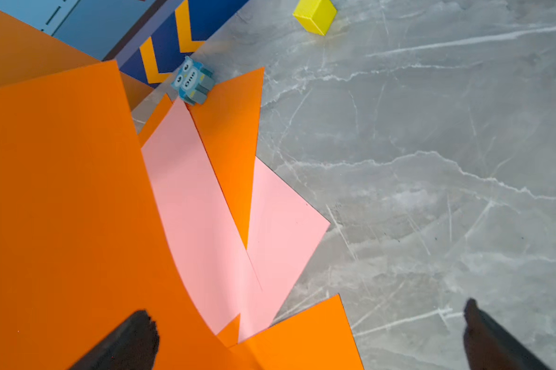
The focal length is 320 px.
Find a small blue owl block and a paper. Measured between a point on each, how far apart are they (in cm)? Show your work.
Small blue owl block: pixel (193, 80), depth ≈ 43.5 cm
Paper: pixel (303, 354), depth ≈ 26.0 cm
Offset across the image ≈ 28.9 cm
Depth offset = 43.5 − 26.0 = 17.5 cm
Total distance = √(offset across the image² + depth offset²) = √(28.9² + 17.5²) = 33.8 cm
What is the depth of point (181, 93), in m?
0.442
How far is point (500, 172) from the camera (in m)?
0.220
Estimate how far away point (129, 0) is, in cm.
42.6
